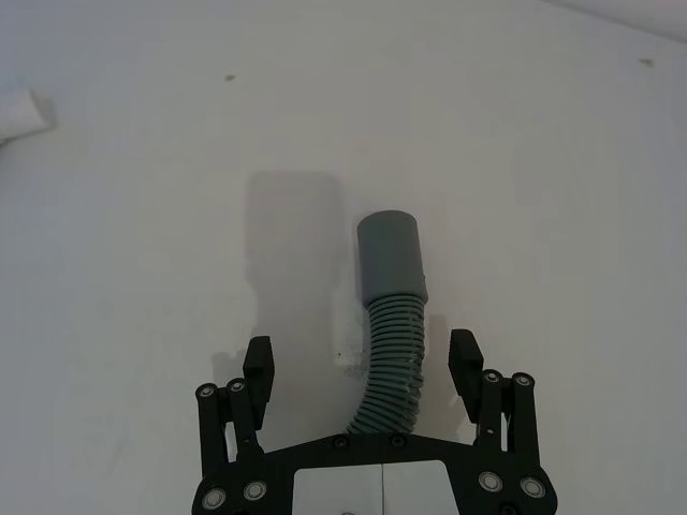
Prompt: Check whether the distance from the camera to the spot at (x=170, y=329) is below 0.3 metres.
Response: yes

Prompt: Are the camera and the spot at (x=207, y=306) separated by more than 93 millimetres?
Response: yes

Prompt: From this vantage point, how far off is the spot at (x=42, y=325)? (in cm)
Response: 17.9 centimetres

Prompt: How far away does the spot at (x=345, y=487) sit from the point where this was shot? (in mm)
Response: 100 millimetres

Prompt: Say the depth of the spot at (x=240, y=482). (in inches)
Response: 4.1 inches

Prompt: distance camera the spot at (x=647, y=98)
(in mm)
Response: 256 millimetres

